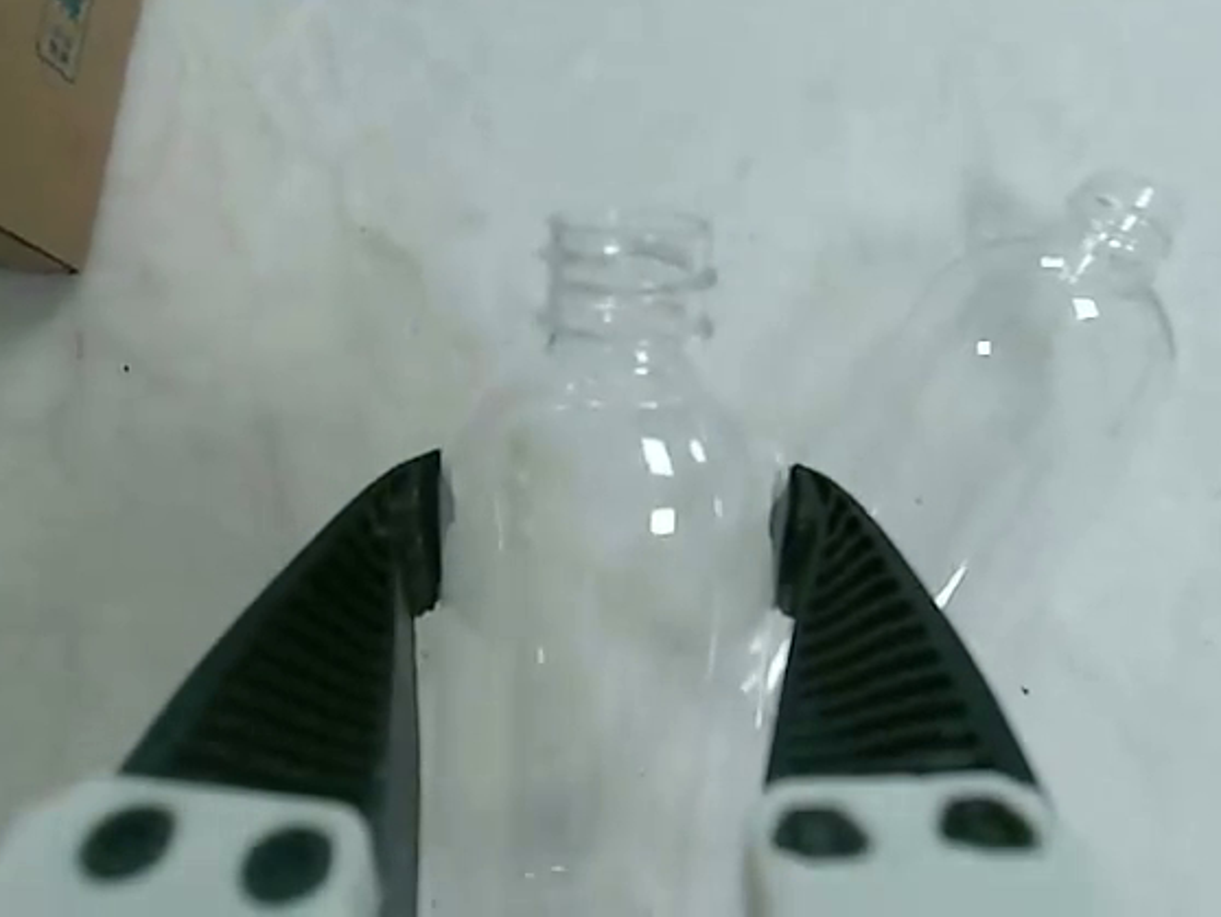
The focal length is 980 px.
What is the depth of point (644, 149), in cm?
21.5
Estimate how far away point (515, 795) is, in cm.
15.6
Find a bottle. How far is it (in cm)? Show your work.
Position in the image: (990, 423)
Edge pixels: (911, 315), (1126, 455)
Size in the image = √((1126 - 911)² + (455 - 315)²) = 257 px
Physical size ≈ 5.1 cm
Distance from the camera = focal length × physical size / size in the image = 980 × 5.1 / 257 = 19.4 cm
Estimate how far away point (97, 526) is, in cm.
19.4
